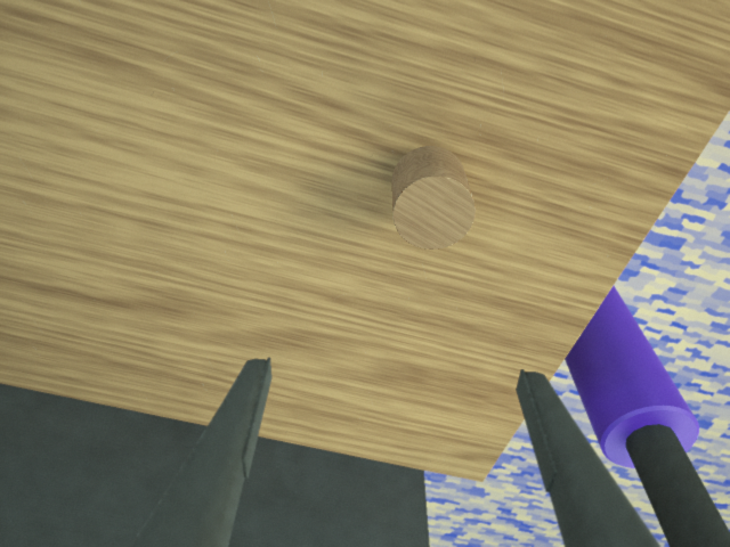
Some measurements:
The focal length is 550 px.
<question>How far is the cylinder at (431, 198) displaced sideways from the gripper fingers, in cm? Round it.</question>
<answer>right by 3</answer>
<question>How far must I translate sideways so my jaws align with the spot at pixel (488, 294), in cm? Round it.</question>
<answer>right by 9</answer>
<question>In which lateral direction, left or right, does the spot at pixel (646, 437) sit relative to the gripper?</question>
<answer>right</answer>
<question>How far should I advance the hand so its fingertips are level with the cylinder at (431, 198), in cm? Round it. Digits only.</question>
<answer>21</answer>
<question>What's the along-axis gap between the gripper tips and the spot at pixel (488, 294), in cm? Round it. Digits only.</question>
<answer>26</answer>
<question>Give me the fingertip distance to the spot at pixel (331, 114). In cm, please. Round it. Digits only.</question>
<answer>26</answer>
